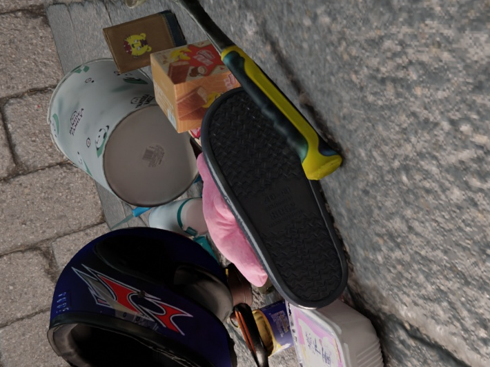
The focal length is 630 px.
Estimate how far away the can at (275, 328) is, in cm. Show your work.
Edge pixels: (268, 304), (283, 350)
Actual size across the view: about 7.3 cm
Size in pixels = sqrt((283 - 268)^2 + (350 - 304)^2) = 48 px
Depth = focal length * actual size / size in pixels = 630 * 7.3 / 48 = 95.8 cm
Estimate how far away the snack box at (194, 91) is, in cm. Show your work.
Edge pixels: (151, 53), (201, 126)
Actual size across the view: about 12.0 cm
Size in pixels = sqrt((201 - 151)^2 + (126 - 53)^2) = 88 px
Depth = focal length * actual size / size in pixels = 630 * 12.0 / 88 = 85.9 cm
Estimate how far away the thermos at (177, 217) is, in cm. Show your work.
Edge pixels: (147, 218), (204, 217)
Actual size across the view: about 9.8 cm
Size in pixels = sqrt((204 - 147)^2 + (218 - 217)^2) = 57 px
Depth = focal length * actual size / size in pixels = 630 * 9.8 / 57 = 108.3 cm
